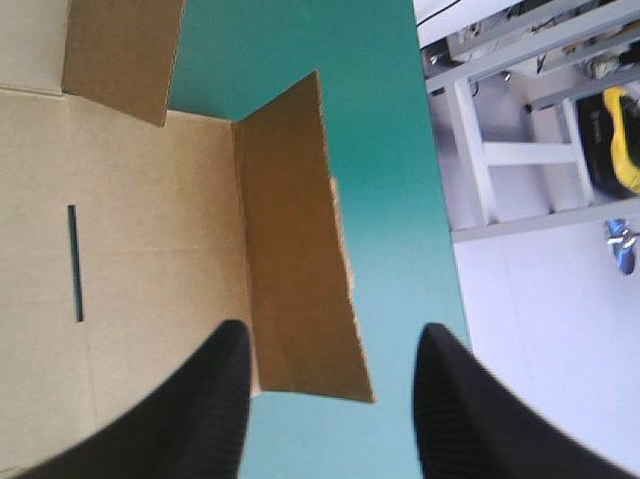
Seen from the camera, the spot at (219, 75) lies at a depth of 35 centimetres.
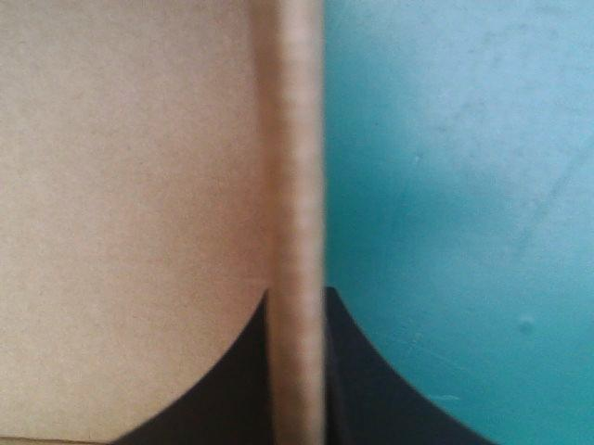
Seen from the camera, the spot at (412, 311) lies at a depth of 15 centimetres.
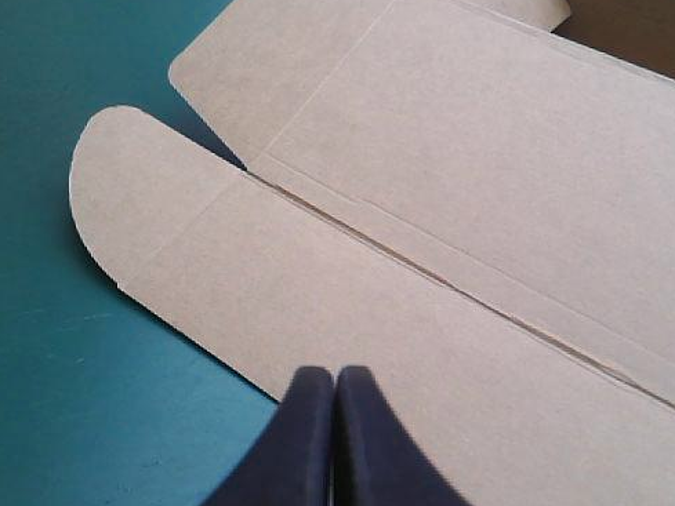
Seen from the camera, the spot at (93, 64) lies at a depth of 49 centimetres.
